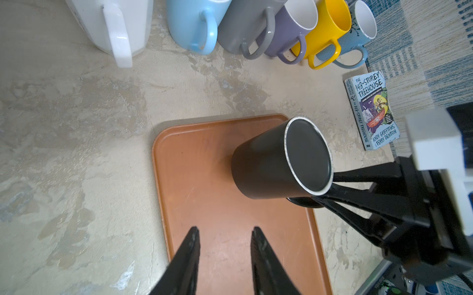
measured depth of the black mug at column 281, row 163: 16 centimeters.
the black mug at column 281, row 163 real-world length: 12 centimeters.
estimated width of the black mug at column 281, row 163: 8 centimeters.
farther one between the grey mug at column 248, row 16 and the white mug at column 114, row 22: The grey mug.
the book distance from lens: 47 centimeters.
direct distance the grey mug at column 248, row 16–the black mug at column 281, row 163: 21 centimeters.
